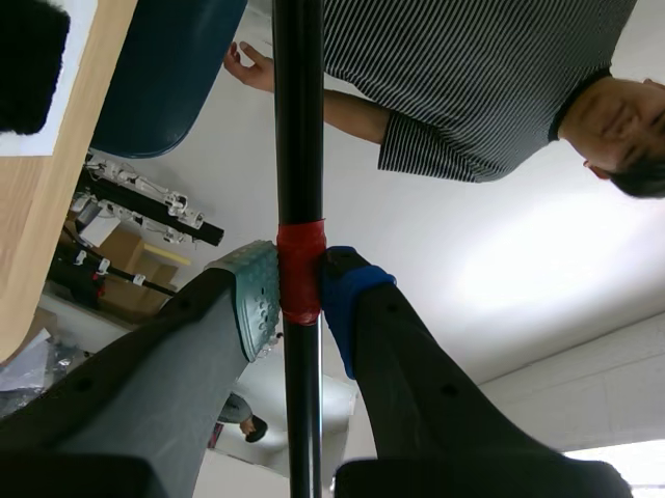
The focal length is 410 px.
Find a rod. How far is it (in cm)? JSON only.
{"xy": [297, 156], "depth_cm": 11.0}
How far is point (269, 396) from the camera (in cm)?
264.2
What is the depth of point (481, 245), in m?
1.76
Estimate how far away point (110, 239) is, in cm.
212.3
